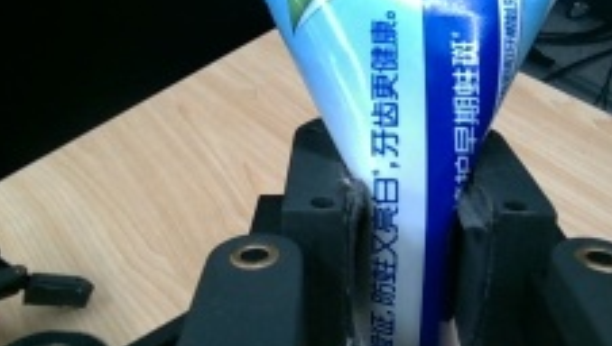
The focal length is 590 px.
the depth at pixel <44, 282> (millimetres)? 388 mm
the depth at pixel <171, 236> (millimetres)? 441 mm
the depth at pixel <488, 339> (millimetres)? 80 mm
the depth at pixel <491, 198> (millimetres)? 78 mm
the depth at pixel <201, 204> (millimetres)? 457 mm
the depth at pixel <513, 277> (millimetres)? 77 mm
